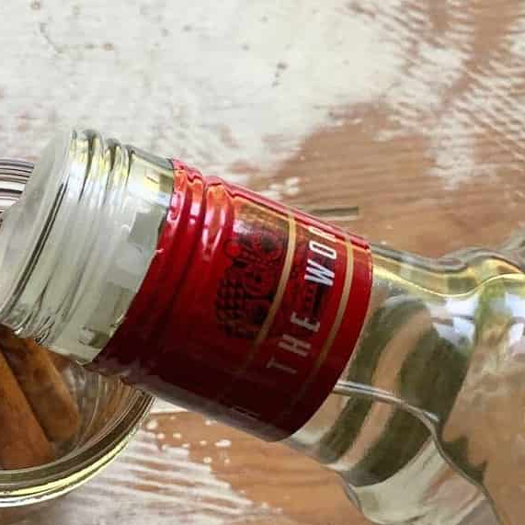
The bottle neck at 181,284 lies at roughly 28.5cm from the camera.
